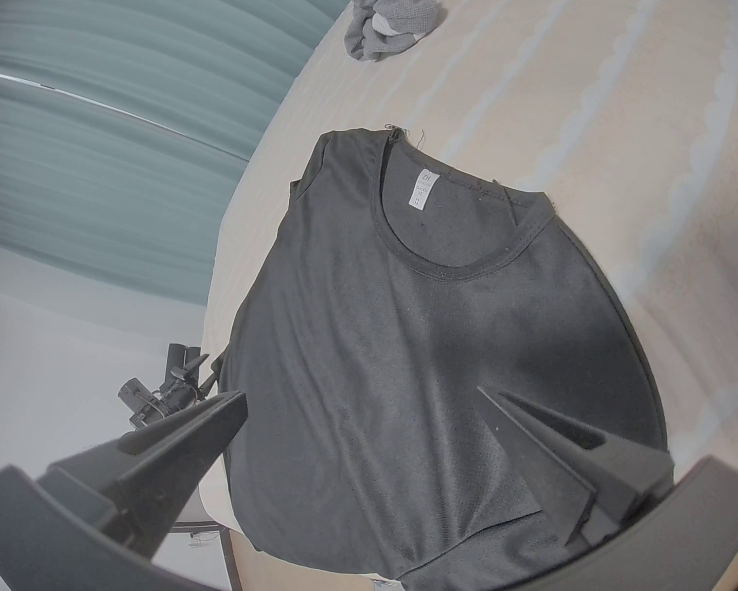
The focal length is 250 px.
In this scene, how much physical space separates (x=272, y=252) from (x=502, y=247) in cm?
35.4

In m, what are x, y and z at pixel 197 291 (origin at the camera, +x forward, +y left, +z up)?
(2.114, 1.652, 0.011)

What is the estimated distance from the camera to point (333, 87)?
0.416 meters

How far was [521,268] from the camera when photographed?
0.126 m

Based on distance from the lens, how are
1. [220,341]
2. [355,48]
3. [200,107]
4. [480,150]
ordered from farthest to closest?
[200,107] > [220,341] > [355,48] > [480,150]

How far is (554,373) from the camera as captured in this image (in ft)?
0.342

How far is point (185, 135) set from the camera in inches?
42.25

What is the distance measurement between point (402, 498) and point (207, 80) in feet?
5.642

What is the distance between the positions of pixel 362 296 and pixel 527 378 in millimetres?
142

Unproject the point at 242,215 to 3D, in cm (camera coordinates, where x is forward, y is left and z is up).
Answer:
(76.6, 43.0, 26.6)

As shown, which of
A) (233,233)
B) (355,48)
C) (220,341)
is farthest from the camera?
(233,233)

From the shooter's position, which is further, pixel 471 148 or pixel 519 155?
pixel 471 148

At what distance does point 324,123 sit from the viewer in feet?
1.288

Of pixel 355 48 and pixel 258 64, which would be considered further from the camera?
pixel 258 64

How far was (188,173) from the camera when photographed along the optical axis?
1.258 metres

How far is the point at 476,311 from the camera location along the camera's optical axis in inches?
5.65

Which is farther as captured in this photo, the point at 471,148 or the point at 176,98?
the point at 176,98

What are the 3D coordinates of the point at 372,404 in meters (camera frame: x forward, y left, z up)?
(0.188, -0.003, -0.084)

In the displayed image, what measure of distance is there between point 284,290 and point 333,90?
42.1 centimetres

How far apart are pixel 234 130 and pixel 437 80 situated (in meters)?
1.501

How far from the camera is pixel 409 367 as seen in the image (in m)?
0.170

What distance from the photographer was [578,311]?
0.336ft

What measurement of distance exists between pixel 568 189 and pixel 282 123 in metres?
0.915
